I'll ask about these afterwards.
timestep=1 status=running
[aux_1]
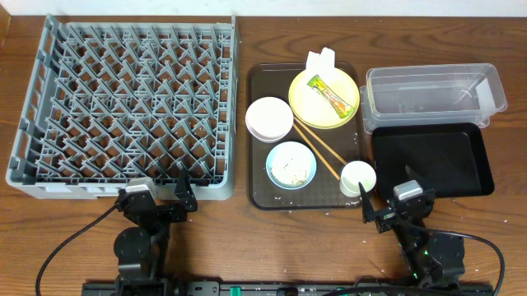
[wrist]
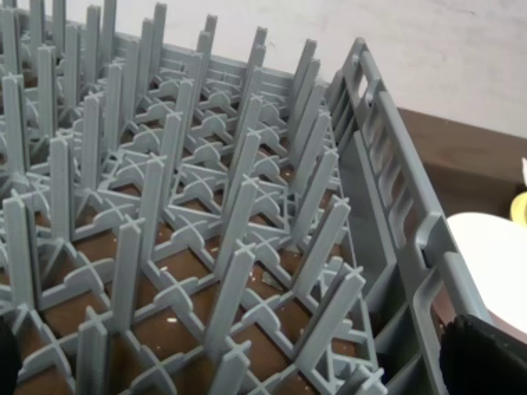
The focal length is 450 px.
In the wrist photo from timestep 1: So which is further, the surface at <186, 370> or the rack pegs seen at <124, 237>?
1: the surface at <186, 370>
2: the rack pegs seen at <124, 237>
1: the surface at <186, 370>
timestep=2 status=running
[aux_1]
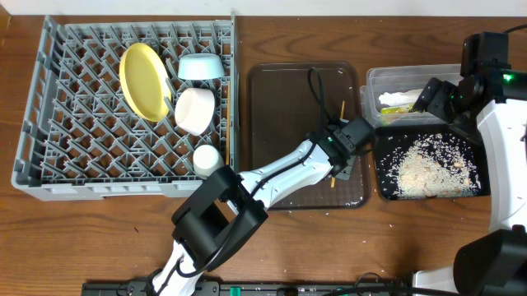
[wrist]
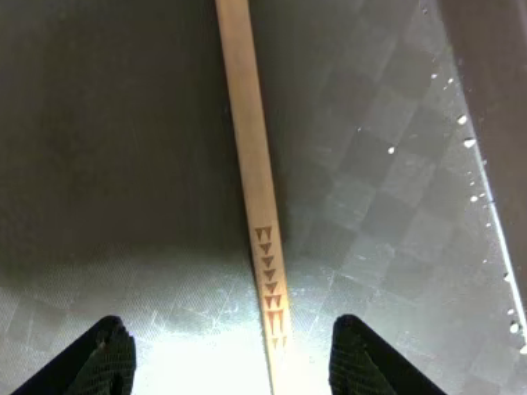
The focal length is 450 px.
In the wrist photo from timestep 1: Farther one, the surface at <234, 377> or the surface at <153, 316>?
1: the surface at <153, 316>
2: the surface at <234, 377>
1: the surface at <153, 316>
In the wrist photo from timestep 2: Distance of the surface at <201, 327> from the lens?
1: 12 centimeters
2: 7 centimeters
1: 12 centimeters
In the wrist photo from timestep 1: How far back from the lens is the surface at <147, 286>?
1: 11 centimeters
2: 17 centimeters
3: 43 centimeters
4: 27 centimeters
4: 27 centimeters
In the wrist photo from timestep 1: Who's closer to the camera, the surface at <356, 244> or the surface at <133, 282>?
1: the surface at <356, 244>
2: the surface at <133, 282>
2: the surface at <133, 282>
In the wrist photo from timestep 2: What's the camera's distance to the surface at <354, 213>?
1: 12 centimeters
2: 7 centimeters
1: 12 centimeters
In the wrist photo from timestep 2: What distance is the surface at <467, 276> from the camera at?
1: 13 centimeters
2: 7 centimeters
1: 13 centimeters
